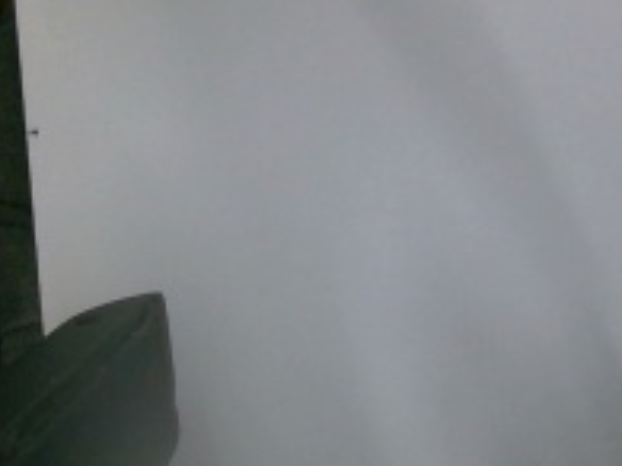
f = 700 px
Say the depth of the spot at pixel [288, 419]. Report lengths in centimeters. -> ~15.3 centimetres
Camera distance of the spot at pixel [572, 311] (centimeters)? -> ~14.7 centimetres
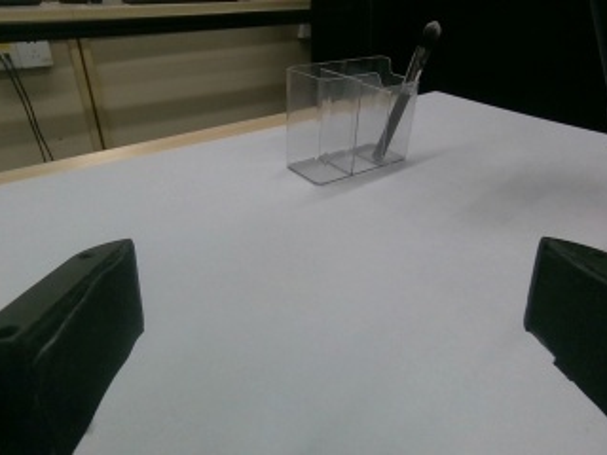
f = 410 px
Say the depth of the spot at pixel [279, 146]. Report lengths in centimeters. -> ~48.3 centimetres
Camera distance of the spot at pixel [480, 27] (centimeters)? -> ~105.8 centimetres
